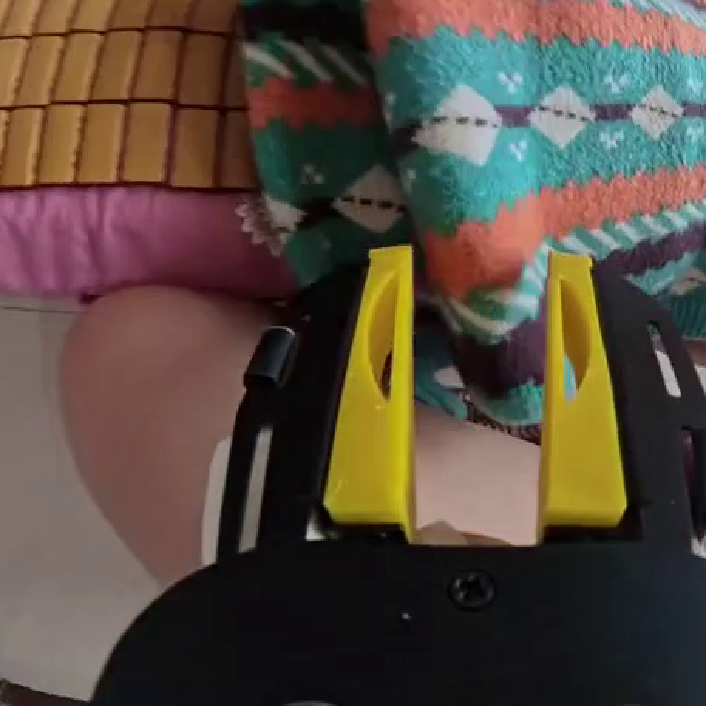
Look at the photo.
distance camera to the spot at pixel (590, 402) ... 7.4 cm
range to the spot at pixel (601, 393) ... 7.4 cm
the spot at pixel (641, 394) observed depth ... 7.2 cm
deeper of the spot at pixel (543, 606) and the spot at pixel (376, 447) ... the spot at pixel (376, 447)
